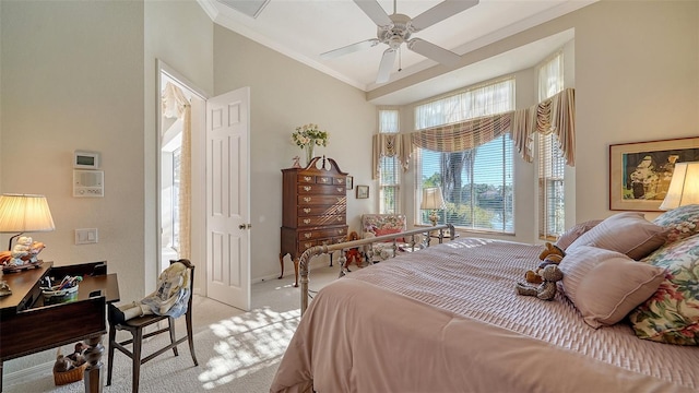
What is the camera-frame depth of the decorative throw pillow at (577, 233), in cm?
190.2
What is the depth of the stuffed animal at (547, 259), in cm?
146.8
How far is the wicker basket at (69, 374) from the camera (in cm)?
187.9
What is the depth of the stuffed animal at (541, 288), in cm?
125.7
